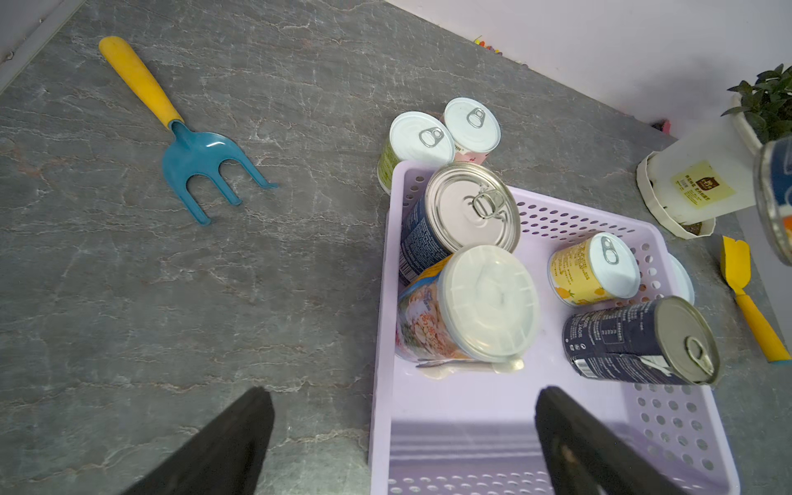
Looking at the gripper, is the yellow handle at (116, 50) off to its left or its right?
Left

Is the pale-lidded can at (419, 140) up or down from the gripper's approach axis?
Up

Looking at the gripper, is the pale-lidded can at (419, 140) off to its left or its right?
Right

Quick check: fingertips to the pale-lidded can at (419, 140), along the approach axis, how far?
251mm

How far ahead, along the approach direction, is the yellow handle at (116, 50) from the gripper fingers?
261mm

